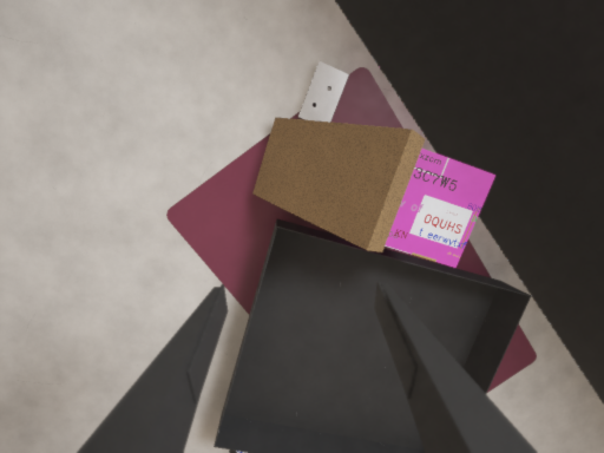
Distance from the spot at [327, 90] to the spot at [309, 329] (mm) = 350
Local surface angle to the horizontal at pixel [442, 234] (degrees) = 0
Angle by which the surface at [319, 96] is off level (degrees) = 1
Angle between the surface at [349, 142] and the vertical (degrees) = 35
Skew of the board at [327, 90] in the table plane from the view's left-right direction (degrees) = 68
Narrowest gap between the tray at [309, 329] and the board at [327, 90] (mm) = 137
